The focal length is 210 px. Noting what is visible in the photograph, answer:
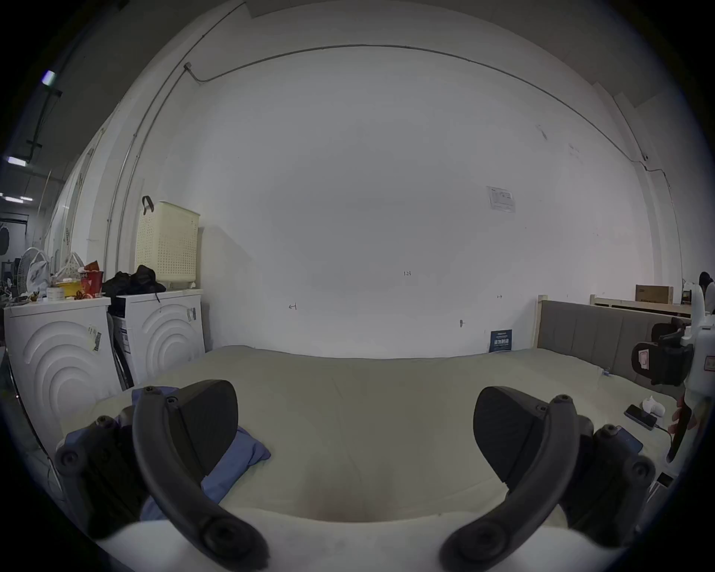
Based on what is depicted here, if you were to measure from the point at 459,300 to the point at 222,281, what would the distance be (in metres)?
1.464

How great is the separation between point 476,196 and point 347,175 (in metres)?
0.811

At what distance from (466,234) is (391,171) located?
58.6 centimetres

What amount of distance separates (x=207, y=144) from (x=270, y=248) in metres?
1.161

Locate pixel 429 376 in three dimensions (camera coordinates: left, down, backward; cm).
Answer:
(-31.3, 39.3, -83.7)

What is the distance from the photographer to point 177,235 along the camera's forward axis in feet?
3.008

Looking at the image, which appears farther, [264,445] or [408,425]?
[408,425]

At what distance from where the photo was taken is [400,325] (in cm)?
114.8

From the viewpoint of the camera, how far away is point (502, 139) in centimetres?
109.2

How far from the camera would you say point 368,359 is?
1082mm

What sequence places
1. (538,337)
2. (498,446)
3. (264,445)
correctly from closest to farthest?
(498,446), (264,445), (538,337)

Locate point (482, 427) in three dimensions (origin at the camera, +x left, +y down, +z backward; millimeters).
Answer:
(-54, 61, -67)

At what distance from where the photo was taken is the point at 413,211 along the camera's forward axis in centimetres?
113.2

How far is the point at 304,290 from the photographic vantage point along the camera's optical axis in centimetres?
116.2

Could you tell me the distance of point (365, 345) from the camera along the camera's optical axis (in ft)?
3.789

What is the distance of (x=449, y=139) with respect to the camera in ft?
3.638

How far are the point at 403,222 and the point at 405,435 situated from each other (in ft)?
3.348

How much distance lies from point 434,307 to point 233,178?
1.547m

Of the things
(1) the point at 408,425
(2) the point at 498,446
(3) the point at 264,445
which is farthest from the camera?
(1) the point at 408,425

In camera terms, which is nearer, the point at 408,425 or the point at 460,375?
the point at 408,425

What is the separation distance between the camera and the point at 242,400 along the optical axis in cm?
57.4

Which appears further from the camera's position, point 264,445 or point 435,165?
point 435,165

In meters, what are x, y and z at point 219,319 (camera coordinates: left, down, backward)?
(0.907, 0.213, -1.189)
